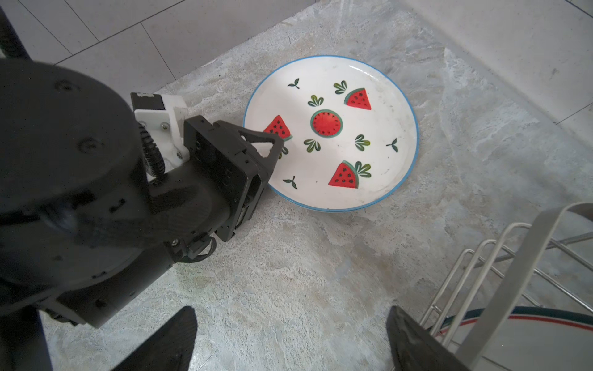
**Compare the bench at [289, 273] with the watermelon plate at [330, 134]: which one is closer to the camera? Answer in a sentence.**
Looking at the bench at [289, 273] and the watermelon plate at [330, 134], what sits nearer the lens is the bench.

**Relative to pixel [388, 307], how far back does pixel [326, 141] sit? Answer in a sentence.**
Relative to the camera, pixel [326, 141] is deeper than pixel [388, 307] by 52 mm.

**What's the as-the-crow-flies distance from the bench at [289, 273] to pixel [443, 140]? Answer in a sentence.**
Between the bench at [289, 273] and pixel [443, 140], the distance is 243 mm.

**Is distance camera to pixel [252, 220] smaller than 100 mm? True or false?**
false

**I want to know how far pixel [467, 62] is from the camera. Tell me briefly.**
Pixel [467, 62] is at a depth of 296 mm.

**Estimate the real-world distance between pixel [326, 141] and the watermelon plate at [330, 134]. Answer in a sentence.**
Pixel [326, 141] and the watermelon plate at [330, 134] sit about 10 mm from each other.

